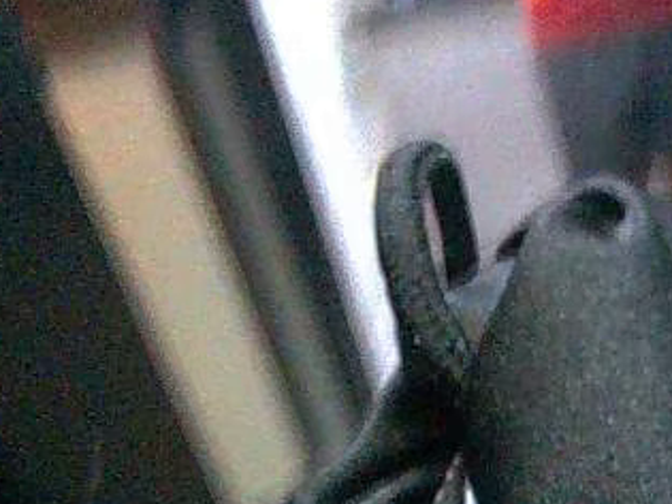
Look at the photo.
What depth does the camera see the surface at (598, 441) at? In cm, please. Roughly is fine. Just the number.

7

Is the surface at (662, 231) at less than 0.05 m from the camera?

No.

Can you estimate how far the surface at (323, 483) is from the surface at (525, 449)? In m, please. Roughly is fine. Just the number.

0.05

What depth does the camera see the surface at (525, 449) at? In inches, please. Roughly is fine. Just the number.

3

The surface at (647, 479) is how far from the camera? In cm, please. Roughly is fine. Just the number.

7

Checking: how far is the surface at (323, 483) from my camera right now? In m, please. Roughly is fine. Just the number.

0.12

